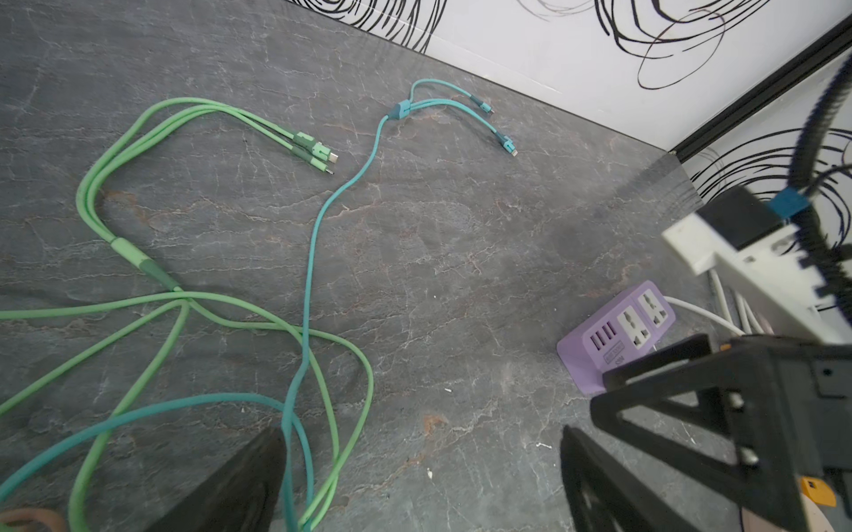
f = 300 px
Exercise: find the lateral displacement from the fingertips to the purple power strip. right 18.7 cm
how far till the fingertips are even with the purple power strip 16.2 cm
